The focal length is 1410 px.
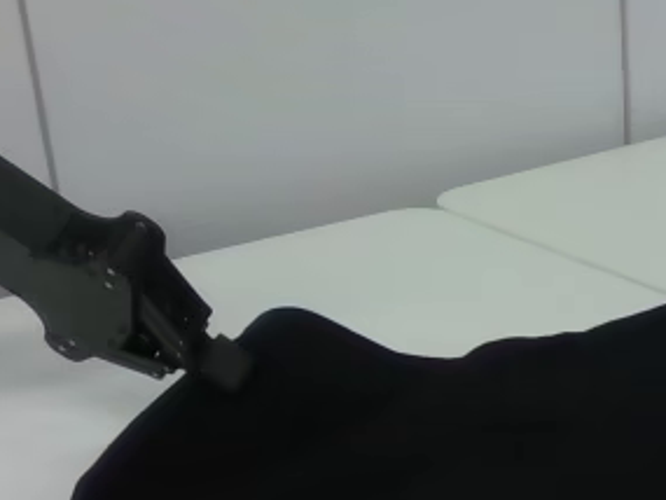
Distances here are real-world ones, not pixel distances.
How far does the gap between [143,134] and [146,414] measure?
321 mm

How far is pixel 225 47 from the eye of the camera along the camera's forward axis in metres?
0.861

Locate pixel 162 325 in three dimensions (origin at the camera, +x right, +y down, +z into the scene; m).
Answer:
(-0.068, 0.031, 0.575)

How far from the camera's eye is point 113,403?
2.048ft

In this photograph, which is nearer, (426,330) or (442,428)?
(442,428)

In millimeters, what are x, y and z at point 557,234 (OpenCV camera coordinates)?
(126, -9, 786)

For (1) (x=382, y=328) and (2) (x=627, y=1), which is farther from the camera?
(2) (x=627, y=1)

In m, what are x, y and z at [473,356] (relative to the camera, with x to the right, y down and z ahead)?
(0.060, 0.046, 0.604)

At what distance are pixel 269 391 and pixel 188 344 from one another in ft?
0.127

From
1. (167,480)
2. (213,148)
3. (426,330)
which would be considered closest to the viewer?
(167,480)

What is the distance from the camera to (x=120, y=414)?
0.611m

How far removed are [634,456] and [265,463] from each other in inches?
5.28

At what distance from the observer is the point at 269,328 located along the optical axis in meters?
0.619

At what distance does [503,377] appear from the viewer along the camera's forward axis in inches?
22.67

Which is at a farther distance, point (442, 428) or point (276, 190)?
point (276, 190)

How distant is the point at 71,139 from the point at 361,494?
41.5 cm

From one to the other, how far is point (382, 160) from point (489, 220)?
0.116 metres

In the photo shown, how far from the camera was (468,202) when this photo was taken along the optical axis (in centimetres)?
87.5

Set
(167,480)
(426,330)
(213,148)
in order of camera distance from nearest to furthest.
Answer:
1. (167,480)
2. (426,330)
3. (213,148)

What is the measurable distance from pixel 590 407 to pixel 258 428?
0.128 m

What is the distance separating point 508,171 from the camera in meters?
0.960

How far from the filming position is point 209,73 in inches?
33.93

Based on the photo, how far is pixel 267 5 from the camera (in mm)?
865
